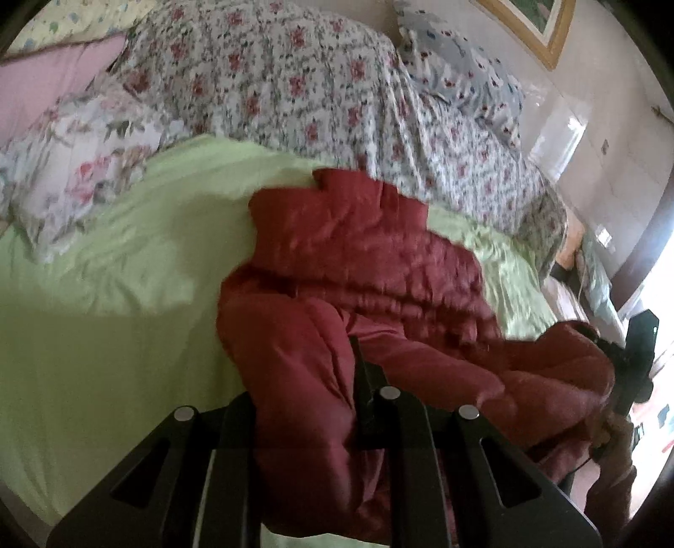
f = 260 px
From the viewpoint of this photo, the floral quilt at (x=316, y=84) is 44.2 centimeters away.
Of the red padded jacket at (x=362, y=270) and the surface at (x=535, y=190), the shallower in depth is the red padded jacket at (x=362, y=270).
The light green bedsheet at (x=105, y=295) lies at roughly 23.3 centimeters from the camera.
Between the surface at (x=246, y=199) and the surface at (x=114, y=339), the more distant from the lens is the surface at (x=246, y=199).
Of the surface at (x=474, y=423) and the surface at (x=181, y=151), the camera is farther from the surface at (x=181, y=151).
Measured from the camera, the surface at (x=338, y=361) is 9.7 centimeters away.
The range from the camera to the surface at (x=266, y=468) is 6.0 centimeters.
